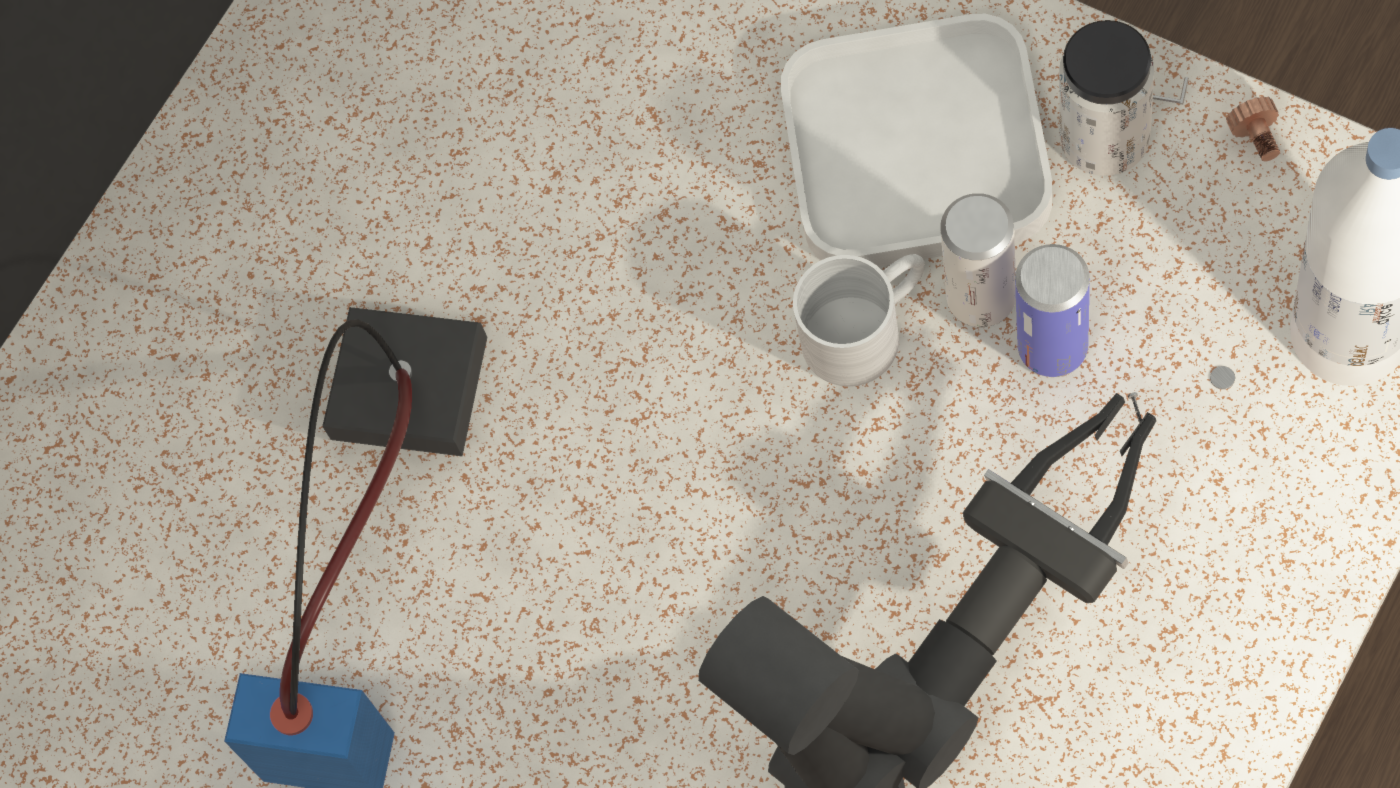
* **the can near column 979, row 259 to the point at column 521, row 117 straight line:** 43 centimetres
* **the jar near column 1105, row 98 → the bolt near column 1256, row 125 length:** 16 centimetres
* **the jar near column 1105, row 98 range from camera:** 224 centimetres
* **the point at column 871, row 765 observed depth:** 208 centimetres
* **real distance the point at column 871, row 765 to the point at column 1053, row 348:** 36 centimetres
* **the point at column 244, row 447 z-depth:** 235 centimetres
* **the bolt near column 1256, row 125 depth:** 233 centimetres
